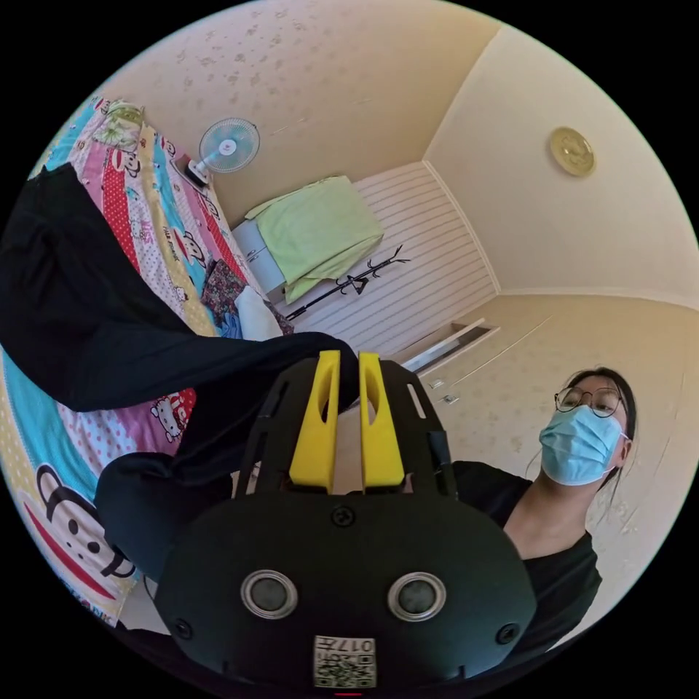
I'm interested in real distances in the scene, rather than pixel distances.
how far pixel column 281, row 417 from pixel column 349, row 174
2.39m.
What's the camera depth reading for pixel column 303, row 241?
1.58m.
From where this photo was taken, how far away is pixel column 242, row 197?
1.23m.
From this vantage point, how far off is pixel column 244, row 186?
1.12m.
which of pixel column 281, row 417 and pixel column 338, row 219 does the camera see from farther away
Pixel column 338, row 219.
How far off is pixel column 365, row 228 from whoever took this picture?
1.68m.
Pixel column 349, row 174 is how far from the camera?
1.58m.
